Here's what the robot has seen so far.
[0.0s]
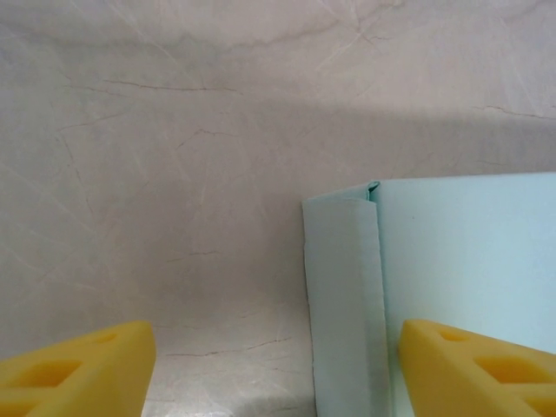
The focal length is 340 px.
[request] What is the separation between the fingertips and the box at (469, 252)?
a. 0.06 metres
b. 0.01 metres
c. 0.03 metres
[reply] a. 0.06 metres
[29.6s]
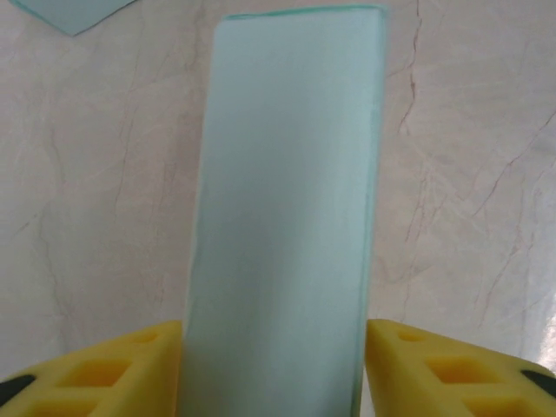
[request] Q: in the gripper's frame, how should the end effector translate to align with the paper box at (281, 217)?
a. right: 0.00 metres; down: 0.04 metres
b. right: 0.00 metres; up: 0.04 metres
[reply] b. right: 0.00 metres; up: 0.04 metres
